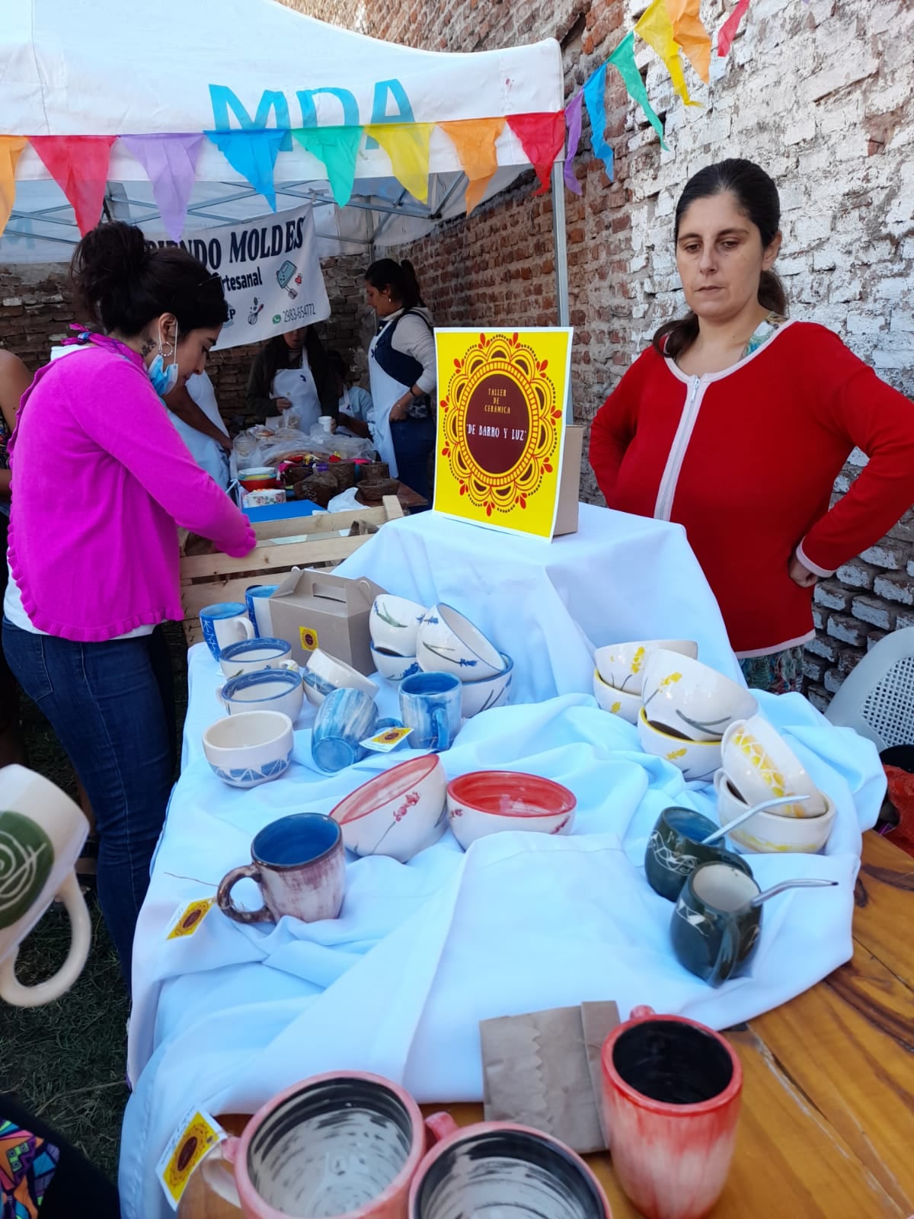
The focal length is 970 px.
**Question:** Quick one: depth of the white bowl with yellow pattern at pixel <773, 826> in cm?
**Answer:** 92.3 centimeters.

**Question:** Find the distance between the cardboard gift box and the camera. Report lengths in cm.
**Answer:** 141.2 centimeters.

**Question:** What's farther from the viewpoint: the blue glazed mug at pixel <430, 710> or the ceramic mug at pixel <717, 923>?
**Answer:** The blue glazed mug.

**Question:** The red rimmed bowl at pixel <507, 804> farther than point <30, 851> by in cm?
**Answer:** 34.1 centimeters.

**Question:** What's the as-the-crow-flies distance from point <30, 851> to the red rimmed bowl at pixel <507, 804> in cm?
**Answer:** 48.1 centimeters.

**Question:** Find the distance between point <683, 497> and the camera. Report lengths in cm.
**Answer:** 150.5 centimeters.

